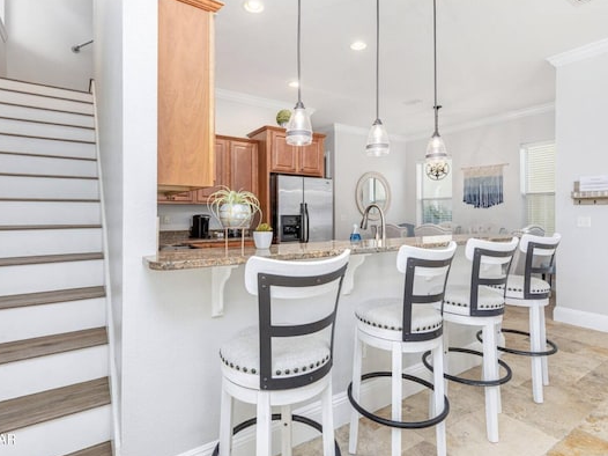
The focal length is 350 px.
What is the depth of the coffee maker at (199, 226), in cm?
470.3
